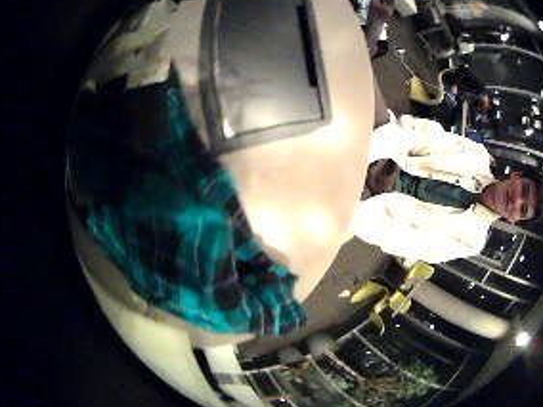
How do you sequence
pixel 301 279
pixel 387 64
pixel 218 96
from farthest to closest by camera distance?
pixel 387 64 → pixel 301 279 → pixel 218 96

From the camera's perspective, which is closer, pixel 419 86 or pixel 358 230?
pixel 358 230

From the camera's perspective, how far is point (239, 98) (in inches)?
4.60

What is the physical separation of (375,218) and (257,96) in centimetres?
39.6

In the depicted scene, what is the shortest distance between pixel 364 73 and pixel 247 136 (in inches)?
7.58

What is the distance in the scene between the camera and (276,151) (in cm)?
14.6

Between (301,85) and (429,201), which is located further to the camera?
(429,201)

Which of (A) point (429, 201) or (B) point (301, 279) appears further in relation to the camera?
(A) point (429, 201)

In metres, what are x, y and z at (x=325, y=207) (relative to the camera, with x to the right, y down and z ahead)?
(0.074, 0.007, 0.190)

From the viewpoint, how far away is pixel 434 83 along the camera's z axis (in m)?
0.759

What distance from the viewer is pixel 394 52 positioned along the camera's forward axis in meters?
0.578

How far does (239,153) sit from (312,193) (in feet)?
0.321

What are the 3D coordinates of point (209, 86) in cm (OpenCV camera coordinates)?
(-6.6, -9.9, 10.6)

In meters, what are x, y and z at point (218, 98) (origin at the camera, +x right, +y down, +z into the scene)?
(-0.056, -0.091, 0.113)

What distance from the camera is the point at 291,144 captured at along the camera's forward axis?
14.6 centimetres

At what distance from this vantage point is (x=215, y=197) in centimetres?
13.3

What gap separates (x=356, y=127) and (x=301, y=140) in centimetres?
9.0

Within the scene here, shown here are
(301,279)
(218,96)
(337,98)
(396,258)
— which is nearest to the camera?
(218,96)

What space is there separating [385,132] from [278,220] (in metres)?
0.418

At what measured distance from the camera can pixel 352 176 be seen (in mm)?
183

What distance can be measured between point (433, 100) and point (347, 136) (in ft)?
6.276

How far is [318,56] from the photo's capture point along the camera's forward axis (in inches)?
4.13

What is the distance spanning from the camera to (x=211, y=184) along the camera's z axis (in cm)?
12.8
